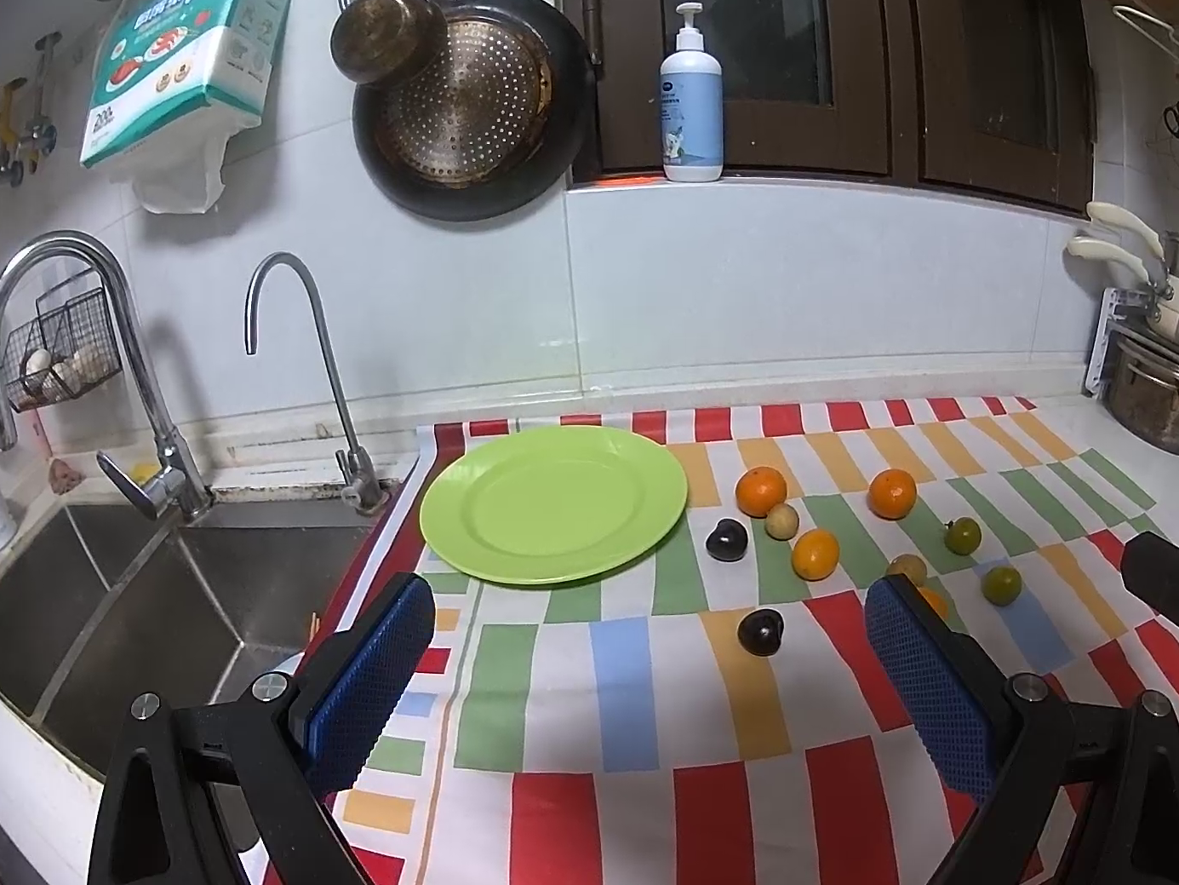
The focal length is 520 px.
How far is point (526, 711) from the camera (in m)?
0.251
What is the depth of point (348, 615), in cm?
31.1
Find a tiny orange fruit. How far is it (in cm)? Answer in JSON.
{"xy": [894, 489], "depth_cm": 37.4}
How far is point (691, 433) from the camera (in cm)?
52.5
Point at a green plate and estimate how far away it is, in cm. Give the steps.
Pixel: (549, 504)
Opposite edges: (420, 528), (686, 481)
Span in pixels = √((686 − 420)² + (528 − 481)²) = 270 px
Physical span ≈ 21.6 cm
Distance = focal length × physical span ÷ span in pixels = 520 × 21.6 ÷ 270 = 41.6 cm
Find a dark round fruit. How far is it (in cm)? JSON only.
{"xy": [762, 628], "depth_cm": 27.9}
